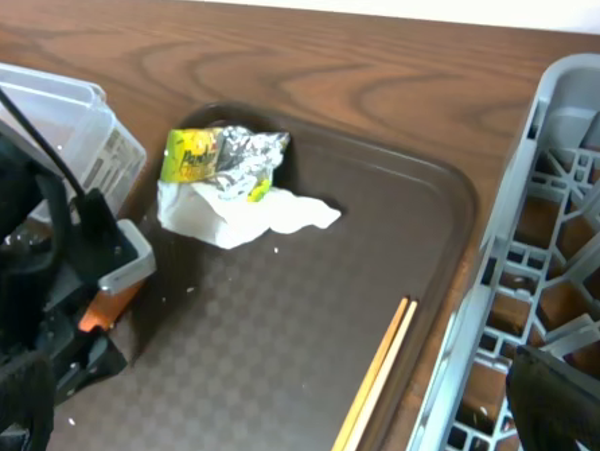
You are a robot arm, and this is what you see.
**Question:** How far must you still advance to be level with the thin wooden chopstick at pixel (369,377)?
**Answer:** 17.3 centimeters ahead.

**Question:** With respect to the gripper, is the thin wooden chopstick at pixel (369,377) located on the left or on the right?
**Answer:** It's right for the thin wooden chopstick at pixel (369,377).

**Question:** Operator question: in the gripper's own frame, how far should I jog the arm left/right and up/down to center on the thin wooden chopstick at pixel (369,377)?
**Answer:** The sideways and vertical offset from the gripper's axis to the thin wooden chopstick at pixel (369,377) is 5.9 centimeters right and 16.2 centimeters down.

